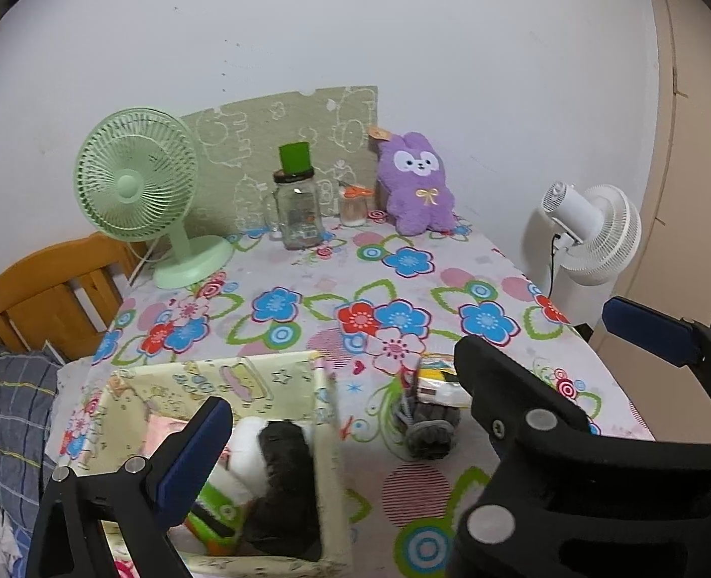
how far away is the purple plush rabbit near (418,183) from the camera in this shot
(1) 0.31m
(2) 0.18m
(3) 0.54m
3
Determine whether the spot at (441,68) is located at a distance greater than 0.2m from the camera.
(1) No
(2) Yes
2
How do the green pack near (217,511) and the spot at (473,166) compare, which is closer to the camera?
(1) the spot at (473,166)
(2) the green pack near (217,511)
2
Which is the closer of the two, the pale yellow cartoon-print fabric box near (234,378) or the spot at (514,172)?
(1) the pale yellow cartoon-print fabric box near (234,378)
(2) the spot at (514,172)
1
